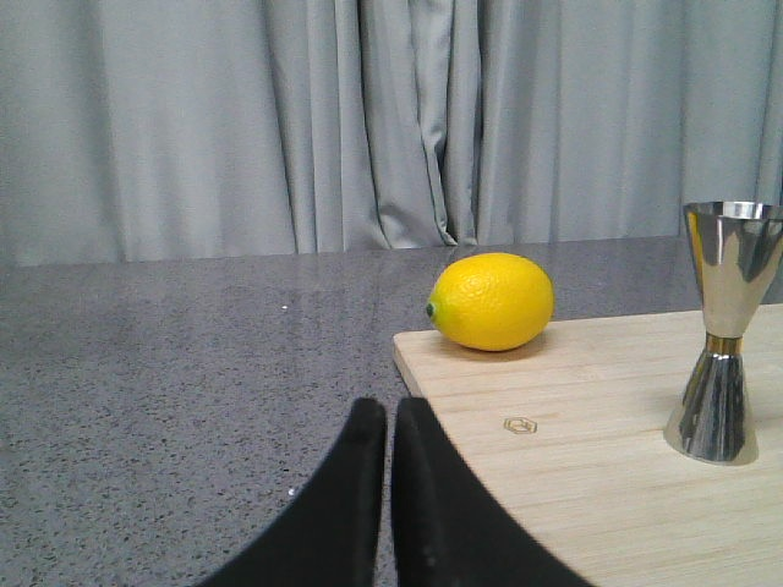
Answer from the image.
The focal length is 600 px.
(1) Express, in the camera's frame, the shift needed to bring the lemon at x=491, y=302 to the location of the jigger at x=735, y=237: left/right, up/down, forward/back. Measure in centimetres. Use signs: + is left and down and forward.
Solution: -8.9, -3.4, -10.6
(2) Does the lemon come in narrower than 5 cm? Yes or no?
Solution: no
